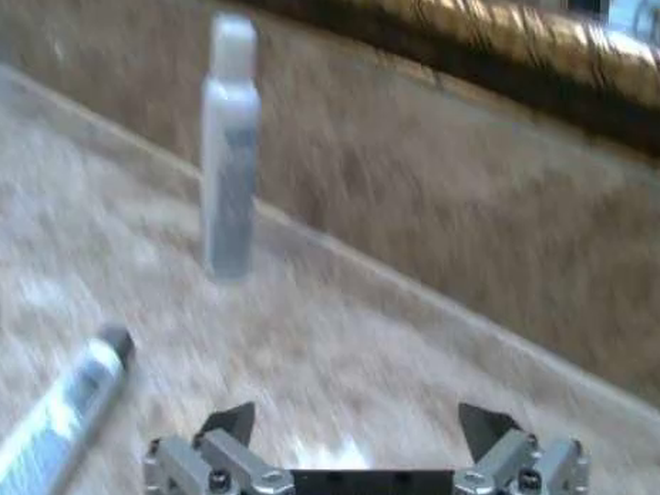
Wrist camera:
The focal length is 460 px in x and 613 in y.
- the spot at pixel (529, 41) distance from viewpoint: 29.5 centimeters
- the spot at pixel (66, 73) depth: 51.6 centimeters
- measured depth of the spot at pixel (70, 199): 39.9 centimeters
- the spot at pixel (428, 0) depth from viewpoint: 31.6 centimeters
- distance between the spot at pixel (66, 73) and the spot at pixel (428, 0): 41.1 centimeters
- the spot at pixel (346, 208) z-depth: 39.2 centimeters
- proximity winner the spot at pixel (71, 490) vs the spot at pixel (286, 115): The spot at pixel (71, 490)
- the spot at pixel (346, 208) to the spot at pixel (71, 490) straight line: 24.7 centimeters
